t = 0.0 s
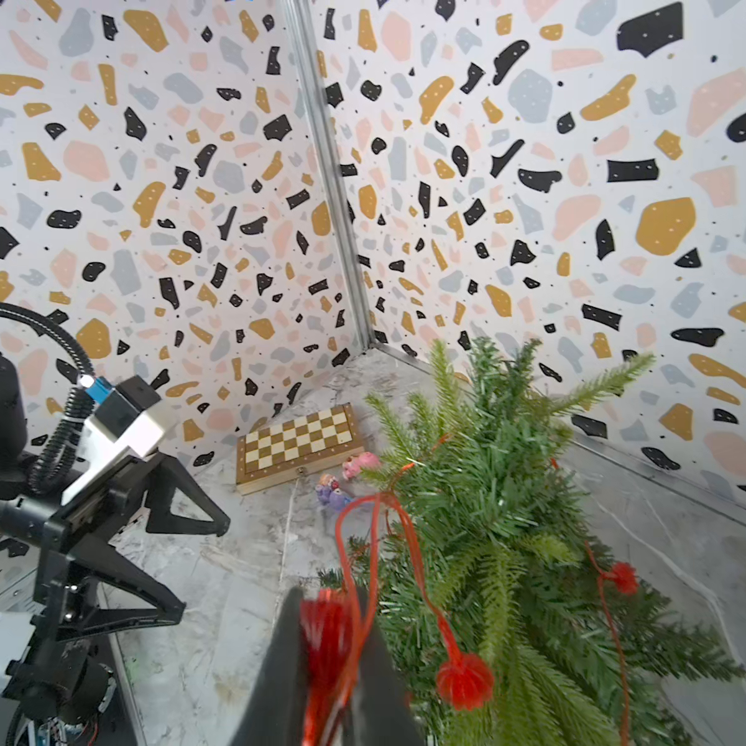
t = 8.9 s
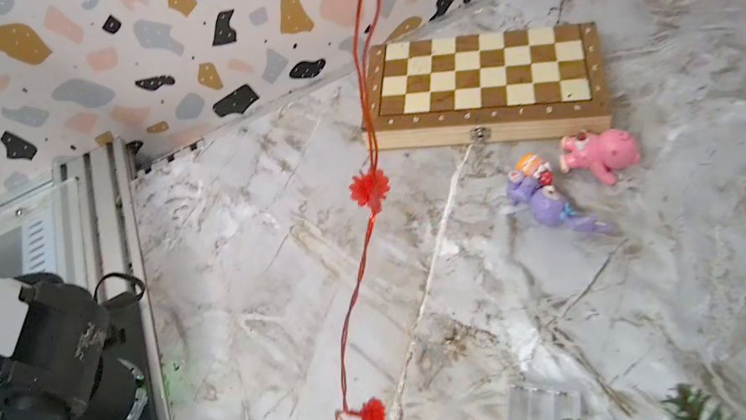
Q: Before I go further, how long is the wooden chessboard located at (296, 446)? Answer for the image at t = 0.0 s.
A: 9.4 inches
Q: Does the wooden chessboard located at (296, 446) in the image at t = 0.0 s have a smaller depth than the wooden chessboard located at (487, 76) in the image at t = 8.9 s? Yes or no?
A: no
